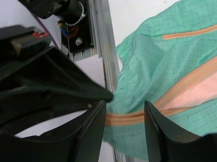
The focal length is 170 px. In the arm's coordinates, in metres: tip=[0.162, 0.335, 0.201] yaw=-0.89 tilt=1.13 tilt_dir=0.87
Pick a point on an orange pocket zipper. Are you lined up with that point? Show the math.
Orange pocket zipper: at (208, 29)
Spot straight below the gripper: (164, 112)
Offset right in the image ~ 0.089 m
Offset up in the image ~ 0.152 m
Image right, in the arm's axes = (cos(yaw), sin(yaw)) = (cos(-0.89), sin(-0.89)) = (0.629, -0.777)
Image up, in the arm's axes = (-sin(yaw), cos(yaw)) = (0.777, 0.629)
Move = offset right * image right + offset up * image up = 0.089 * (0.629, -0.777) + 0.152 * (0.777, 0.629) = (0.174, 0.026) m
New position = tip + move = (0.162, 0.335) + (0.174, 0.026) = (0.336, 0.361) m
Distance to move = sqrt(0.174**2 + 0.026**2) = 0.176 m
Lined up (within 0.02 m)? 0.176 >= 0.02, so no
